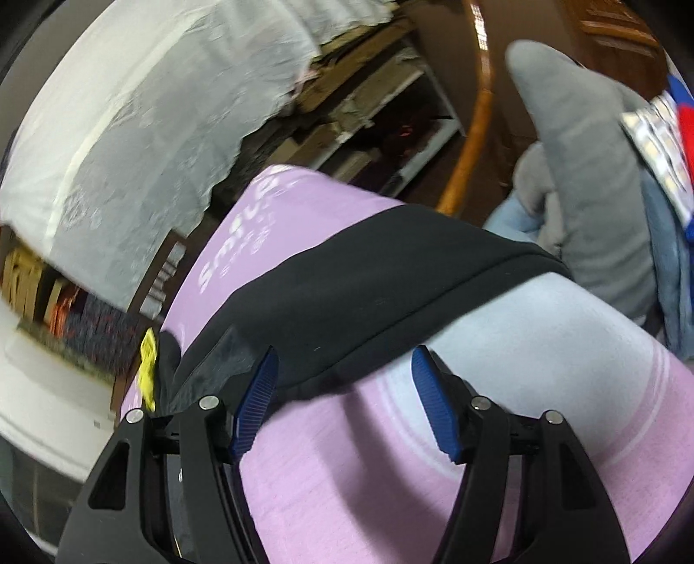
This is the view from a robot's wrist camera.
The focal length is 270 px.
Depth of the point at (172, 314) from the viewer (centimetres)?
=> 46.7 cm
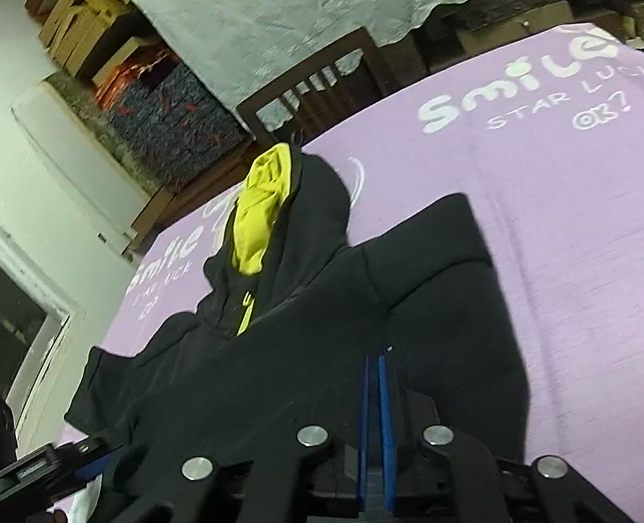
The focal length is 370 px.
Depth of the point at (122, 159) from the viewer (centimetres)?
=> 135.1 cm
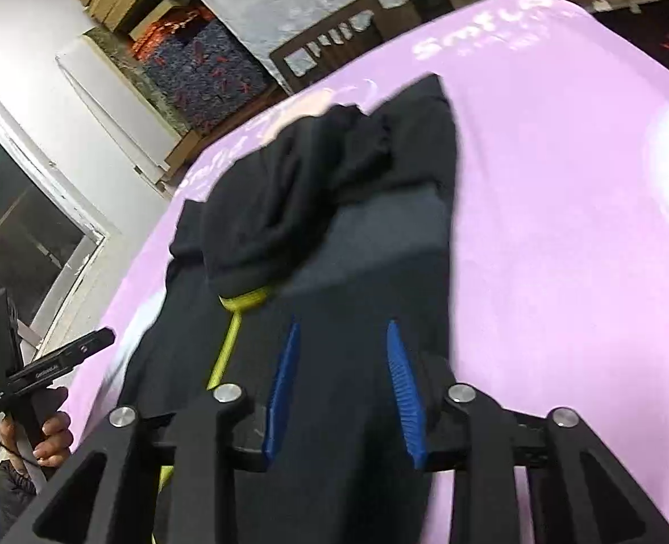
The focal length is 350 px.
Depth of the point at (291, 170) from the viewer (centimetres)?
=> 29.0 cm
